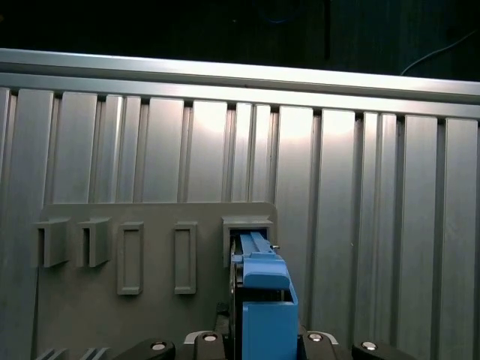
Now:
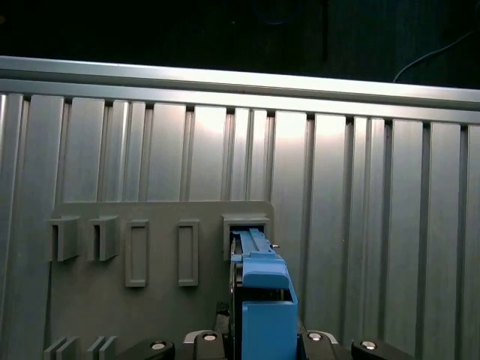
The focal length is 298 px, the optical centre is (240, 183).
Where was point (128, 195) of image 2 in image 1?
[122, 196]
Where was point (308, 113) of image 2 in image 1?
[315, 108]
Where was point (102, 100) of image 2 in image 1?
[94, 95]
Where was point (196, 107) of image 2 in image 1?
[195, 102]
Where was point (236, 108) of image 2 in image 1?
[238, 103]
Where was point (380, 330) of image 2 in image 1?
[392, 340]
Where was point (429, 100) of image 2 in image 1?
[444, 94]
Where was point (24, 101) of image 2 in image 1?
[11, 96]
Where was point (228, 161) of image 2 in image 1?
[229, 160]
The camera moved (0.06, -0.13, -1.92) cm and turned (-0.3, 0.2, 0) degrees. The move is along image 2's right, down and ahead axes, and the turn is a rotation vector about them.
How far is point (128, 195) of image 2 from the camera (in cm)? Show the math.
Match in image 1: (122, 196)
Lens distortion: small
With the camera's turn undone = (122, 196) rotated by (0.3, -0.2, 0) degrees = (121, 194)
Shift in x = 121 − 128 = -7 px, too small to triangulate
Depth ≈ 28.1 cm
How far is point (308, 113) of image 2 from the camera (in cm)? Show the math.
Match in image 1: (315, 108)
Lens distortion: small
With the camera's turn undone = (315, 108) rotated by (0.3, -0.2, 0) degrees = (314, 106)
Shift in y = 106 − 113 = -7 px, too small to triangulate
Depth ≈ 29.2 cm
